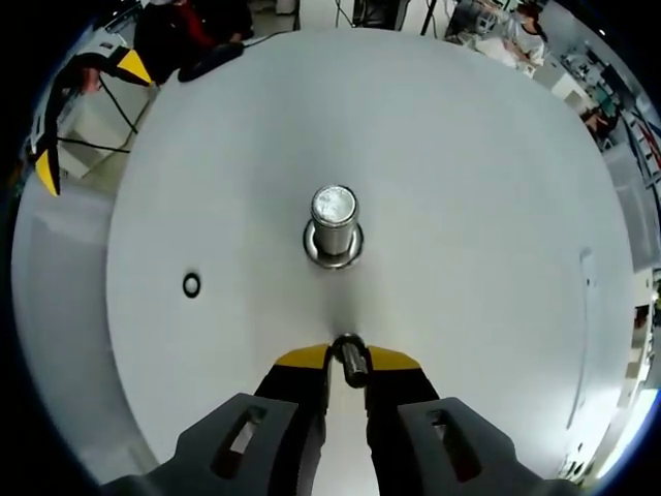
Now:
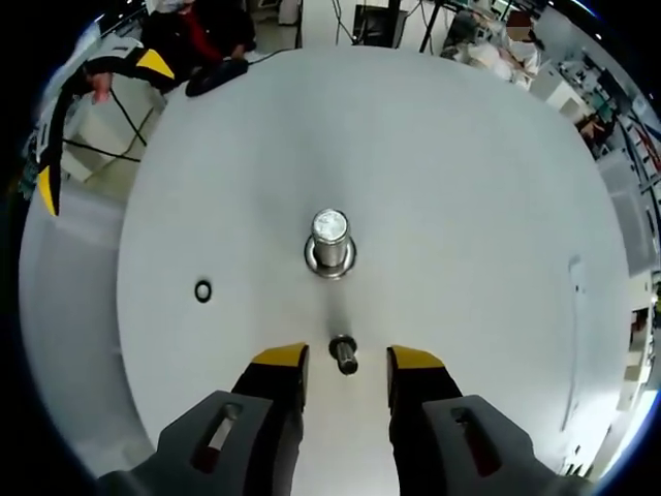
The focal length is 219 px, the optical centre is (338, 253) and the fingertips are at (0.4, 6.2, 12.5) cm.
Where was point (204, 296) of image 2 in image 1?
[193, 291]
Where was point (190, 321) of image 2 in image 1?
[180, 319]
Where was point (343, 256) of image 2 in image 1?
[349, 243]
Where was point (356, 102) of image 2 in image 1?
[358, 83]
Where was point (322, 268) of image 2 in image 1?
[324, 257]
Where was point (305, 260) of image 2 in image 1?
[304, 249]
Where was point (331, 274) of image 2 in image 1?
[334, 264]
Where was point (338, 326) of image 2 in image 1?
[343, 323]
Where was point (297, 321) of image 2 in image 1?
[297, 319]
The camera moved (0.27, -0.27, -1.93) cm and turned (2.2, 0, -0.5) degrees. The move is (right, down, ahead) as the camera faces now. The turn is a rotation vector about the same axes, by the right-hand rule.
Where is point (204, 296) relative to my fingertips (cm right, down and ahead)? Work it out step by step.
Match in image 1: (193, 291)
Lens distortion: too large to triangulate
Depth by eye ~ 15.8 cm
Right of the camera ~ -11.4 cm
Down from the camera ~ 3.7 cm
Offset = (right, down, depth) - fingertips = (-11.4, 3.7, 15.8) - (0.4, 6.2, 12.5) = (-11.8, -2.5, 3.3) cm
If I closed now, would that point be between the fingertips? no
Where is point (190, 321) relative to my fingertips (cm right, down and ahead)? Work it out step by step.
Match in image 1: (180, 319)
Lens distortion: too large to triangulate
Depth by eye ~ 15.1 cm
Right of the camera ~ -12.8 cm
Down from the camera ~ 5.9 cm
Offset = (right, down, depth) - fingertips = (-12.8, 5.9, 15.1) - (0.4, 6.2, 12.5) = (-13.2, -0.3, 2.6) cm
If I closed now, would that point be between the fingertips? no
